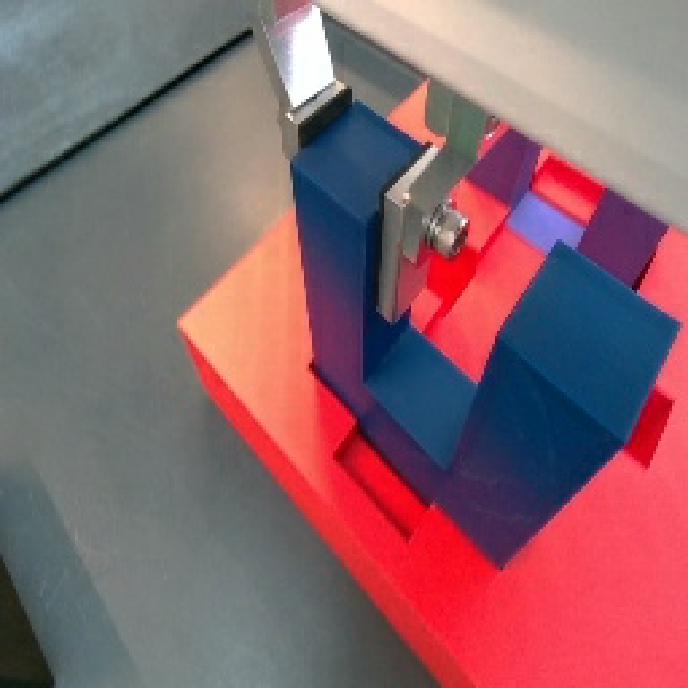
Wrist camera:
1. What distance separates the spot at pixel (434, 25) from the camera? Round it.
0.07m
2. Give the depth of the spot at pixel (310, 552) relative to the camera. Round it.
0.21m
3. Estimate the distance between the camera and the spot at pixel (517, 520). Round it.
0.14m
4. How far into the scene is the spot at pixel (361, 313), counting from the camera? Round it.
0.14m
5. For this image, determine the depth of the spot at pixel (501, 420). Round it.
0.11m
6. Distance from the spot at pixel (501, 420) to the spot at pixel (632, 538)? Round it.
0.10m
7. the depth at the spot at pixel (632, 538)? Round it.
0.16m
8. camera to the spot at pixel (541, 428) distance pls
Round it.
0.10m
